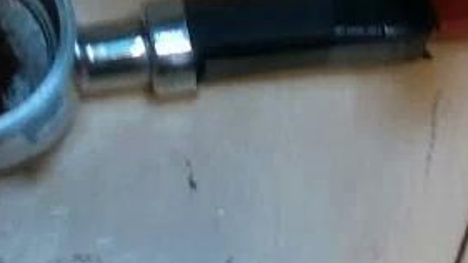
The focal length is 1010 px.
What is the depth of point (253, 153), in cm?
29.4
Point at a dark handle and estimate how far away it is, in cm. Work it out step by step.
Position in the image: (367, 14)
Edges: (194, 48), (430, 2)
Apparent size = sqrt((430 - 194)^2 + (48 - 2)^2) = 240 px
Physical size: about 7.1 cm
Depth = focal length * physical size / apparent size = 1010 * 7.1 / 240 = 29.9 cm
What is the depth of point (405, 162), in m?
0.301
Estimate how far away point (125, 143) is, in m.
0.289
